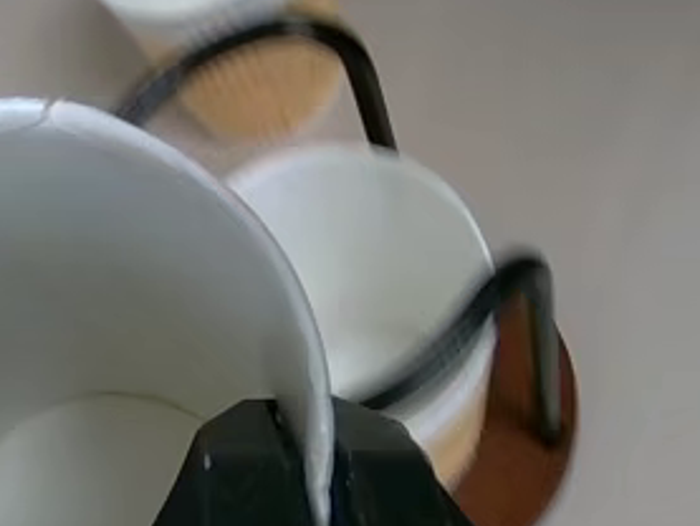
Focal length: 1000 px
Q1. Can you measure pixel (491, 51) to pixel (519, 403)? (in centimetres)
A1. ~12.2 cm

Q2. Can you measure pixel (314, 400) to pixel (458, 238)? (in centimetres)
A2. ~13.9 cm

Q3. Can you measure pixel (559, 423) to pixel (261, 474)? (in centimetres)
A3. ~20.6 cm

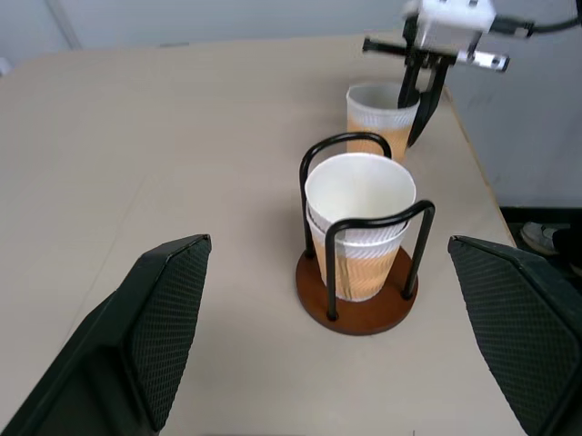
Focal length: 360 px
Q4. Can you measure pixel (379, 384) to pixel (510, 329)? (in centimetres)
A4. ~20.3 cm

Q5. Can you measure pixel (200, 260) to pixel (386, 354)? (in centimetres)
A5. ~21.6 cm

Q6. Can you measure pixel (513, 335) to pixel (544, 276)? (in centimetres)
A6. ~1.4 cm

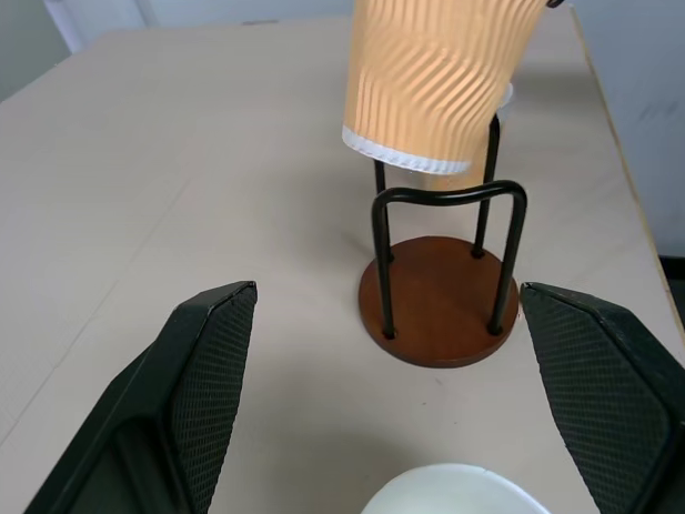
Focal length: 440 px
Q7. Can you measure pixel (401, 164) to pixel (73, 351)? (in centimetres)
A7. ~26.5 cm

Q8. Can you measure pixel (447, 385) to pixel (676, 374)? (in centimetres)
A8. ~19.8 cm

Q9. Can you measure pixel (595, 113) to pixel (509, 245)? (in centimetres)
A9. ~28.6 cm

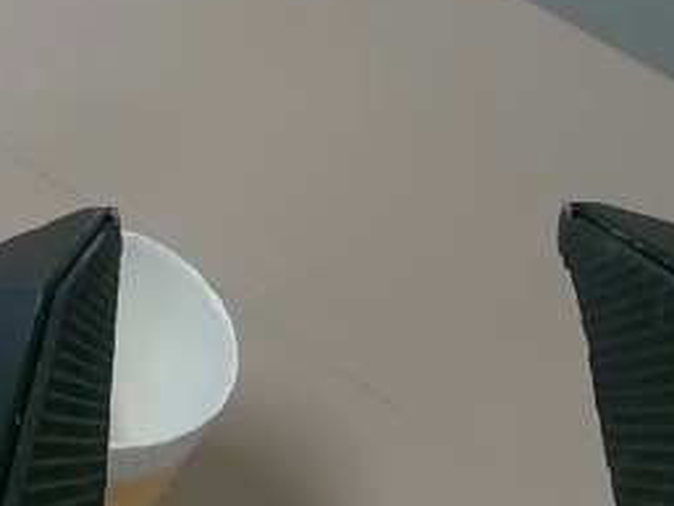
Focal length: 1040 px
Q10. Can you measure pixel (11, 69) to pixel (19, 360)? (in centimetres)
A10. ~39.7 cm

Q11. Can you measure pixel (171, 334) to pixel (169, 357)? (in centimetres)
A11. ~0.6 cm

